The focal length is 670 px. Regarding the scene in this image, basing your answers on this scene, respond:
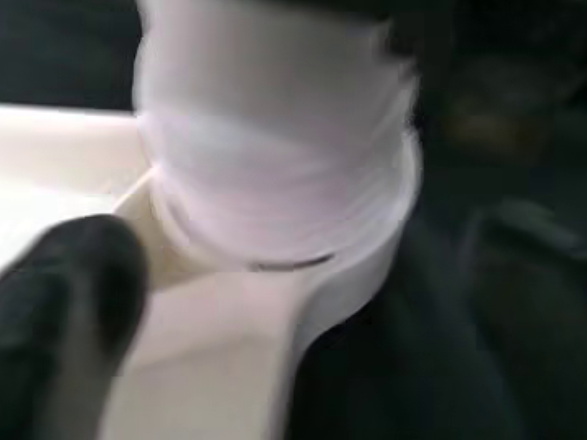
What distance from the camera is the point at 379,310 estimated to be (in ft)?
0.53

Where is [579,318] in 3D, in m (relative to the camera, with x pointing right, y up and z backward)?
(0.031, -0.011, -0.076)

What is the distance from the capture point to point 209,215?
0.12 metres

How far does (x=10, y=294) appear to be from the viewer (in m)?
0.07

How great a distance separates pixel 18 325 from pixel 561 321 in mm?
60

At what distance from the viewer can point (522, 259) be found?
90mm

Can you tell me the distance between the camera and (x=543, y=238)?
0.283 ft

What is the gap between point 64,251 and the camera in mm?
79

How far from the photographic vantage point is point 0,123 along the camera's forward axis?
0.17 m

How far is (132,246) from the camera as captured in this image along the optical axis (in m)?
0.10

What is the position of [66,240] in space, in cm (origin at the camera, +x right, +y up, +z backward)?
(-2.9, -0.3, -8.2)

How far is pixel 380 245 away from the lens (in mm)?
134

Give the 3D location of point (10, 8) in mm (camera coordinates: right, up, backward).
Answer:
(-92, 69, -208)
